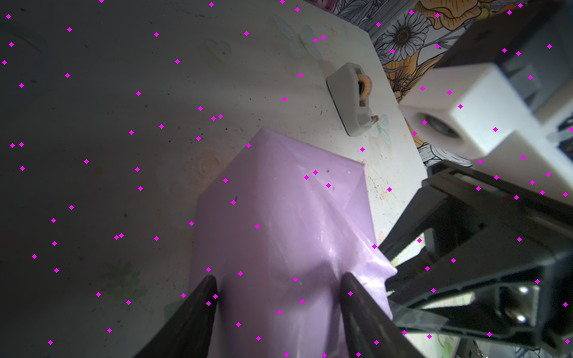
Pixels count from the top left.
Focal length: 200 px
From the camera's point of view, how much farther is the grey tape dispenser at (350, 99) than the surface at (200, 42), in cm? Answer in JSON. {"value_cm": 10.8}
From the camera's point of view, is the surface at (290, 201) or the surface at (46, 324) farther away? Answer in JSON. {"value": "surface at (46, 324)"}
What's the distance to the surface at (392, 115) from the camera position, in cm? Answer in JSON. {"value_cm": 52.8}
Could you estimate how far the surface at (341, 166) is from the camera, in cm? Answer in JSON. {"value_cm": 11.3}
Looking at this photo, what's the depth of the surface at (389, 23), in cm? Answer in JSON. {"value_cm": 61.9}
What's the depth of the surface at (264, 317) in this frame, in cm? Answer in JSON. {"value_cm": 7.4}
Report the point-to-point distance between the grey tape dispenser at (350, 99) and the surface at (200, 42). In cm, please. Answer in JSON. {"value_cm": 25.4}
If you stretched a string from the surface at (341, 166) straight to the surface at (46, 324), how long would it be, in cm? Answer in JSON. {"value_cm": 20.1}
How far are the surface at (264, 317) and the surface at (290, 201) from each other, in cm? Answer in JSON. {"value_cm": 4.2}
